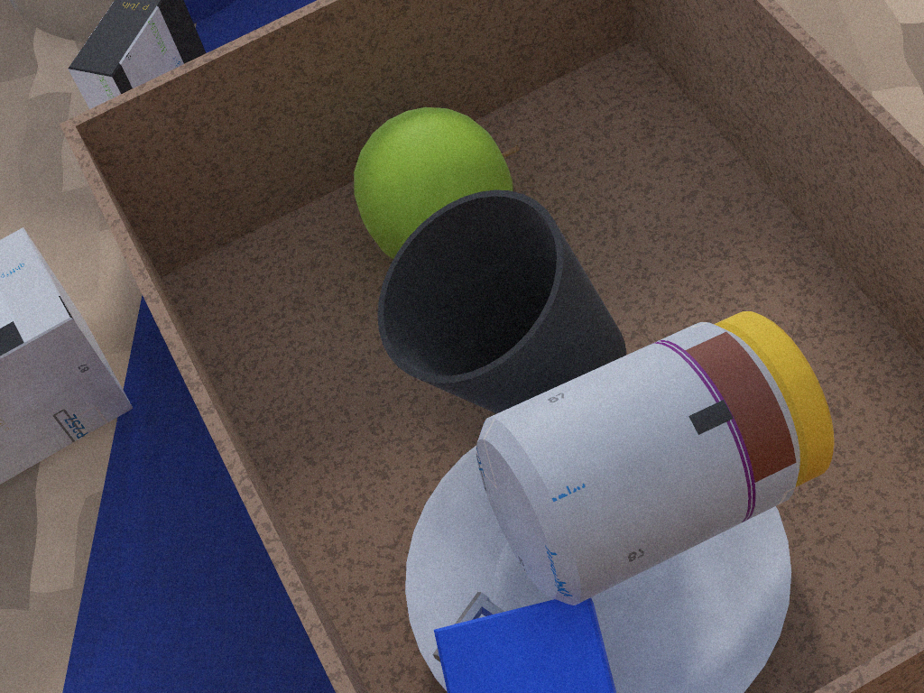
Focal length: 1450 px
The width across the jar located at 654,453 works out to 73 millimeters.
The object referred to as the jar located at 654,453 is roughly 129 millimeters long.
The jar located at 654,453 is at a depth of 507 millimeters.
